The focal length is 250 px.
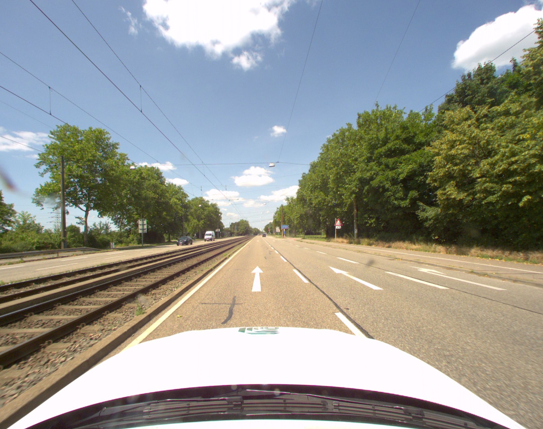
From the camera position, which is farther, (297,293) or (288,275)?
(288,275)

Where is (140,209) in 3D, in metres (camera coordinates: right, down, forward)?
(-25.86, -0.90, 47.48)

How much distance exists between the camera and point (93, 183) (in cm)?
3150

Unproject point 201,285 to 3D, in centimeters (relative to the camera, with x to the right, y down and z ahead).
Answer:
(-214, 213, 727)

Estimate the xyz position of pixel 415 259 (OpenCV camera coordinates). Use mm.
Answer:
(7522, 2383, 13566)

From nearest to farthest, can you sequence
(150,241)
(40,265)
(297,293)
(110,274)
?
(297,293), (110,274), (40,265), (150,241)

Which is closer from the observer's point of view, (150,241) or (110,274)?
(110,274)

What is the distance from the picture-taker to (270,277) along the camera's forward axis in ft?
28.2

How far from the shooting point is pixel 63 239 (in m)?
28.3

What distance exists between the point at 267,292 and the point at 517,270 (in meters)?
9.18

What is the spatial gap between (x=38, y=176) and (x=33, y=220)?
6.62 meters

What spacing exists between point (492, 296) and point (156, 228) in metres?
62.5

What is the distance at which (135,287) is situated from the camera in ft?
23.5

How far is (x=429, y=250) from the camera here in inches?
690

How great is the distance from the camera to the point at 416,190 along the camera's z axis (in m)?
19.8

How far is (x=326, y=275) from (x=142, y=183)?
53.7 meters

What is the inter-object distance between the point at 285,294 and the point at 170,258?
40.7ft

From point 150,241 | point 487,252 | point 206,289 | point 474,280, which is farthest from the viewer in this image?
point 150,241

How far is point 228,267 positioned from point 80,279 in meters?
5.67

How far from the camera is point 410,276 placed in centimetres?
879

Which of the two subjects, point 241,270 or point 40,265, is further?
point 40,265

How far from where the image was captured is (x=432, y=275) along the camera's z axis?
900 cm

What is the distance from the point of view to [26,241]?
2446 cm
